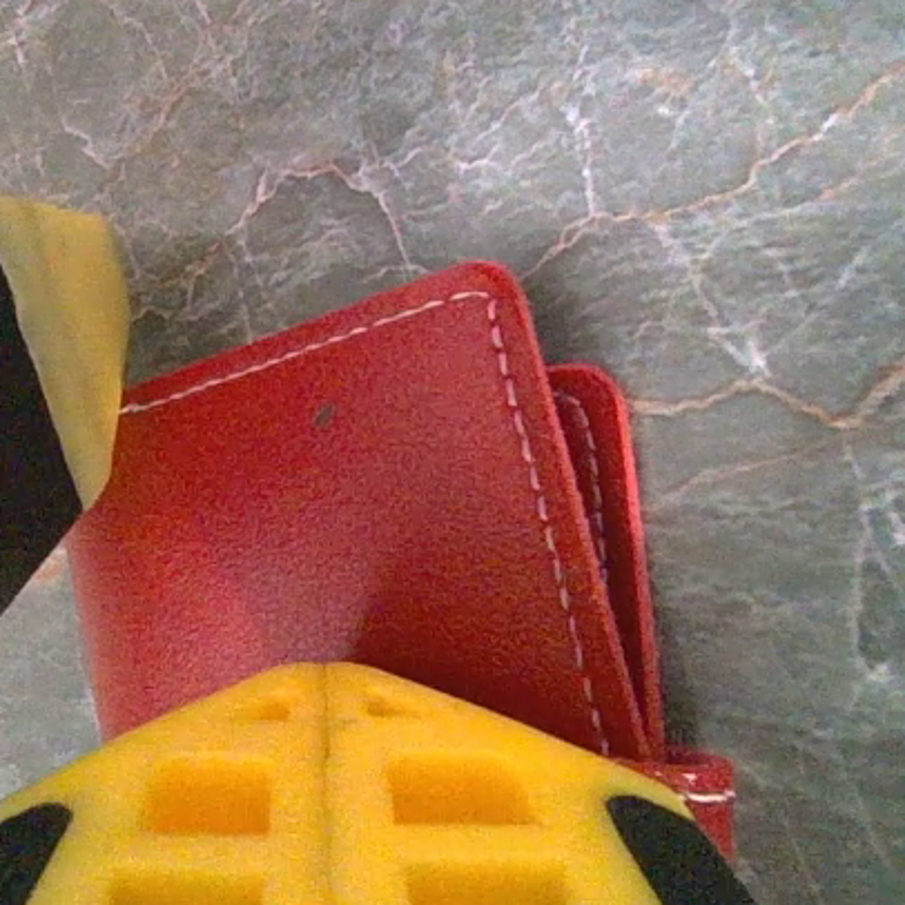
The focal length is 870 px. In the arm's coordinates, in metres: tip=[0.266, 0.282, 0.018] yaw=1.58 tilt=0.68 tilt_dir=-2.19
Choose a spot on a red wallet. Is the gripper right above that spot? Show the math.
Red wallet: at (375, 487)
Going straight down, the gripper lands at: (413, 648)
Gap right in the picture ≈ -0.001 m
Gap up in the picture ≈ 0.022 m
Picture right, in the arm's axes = (cos(yaw), sin(yaw)) = (cos(1.58), sin(1.58)) = (-0.009, 1.000)
Picture up, in the arm's axes = (-sin(yaw), cos(yaw)) = (-1.000, -0.009)
Move = gap right × picture right + gap up × picture up = -0.001 × (-0.009, 1.000) + 0.022 × (-1.000, -0.009) = (-0.022, -0.001) m
Goal = tip + move = (0.266, 0.282) + (-0.022, -0.001) = (0.244, 0.281) m
Length of the move = √((-0.022)² + (-0.001)²) = 0.022 m
Lined up (within 0.02 m)? 0.022 ≥ 0.02, so no
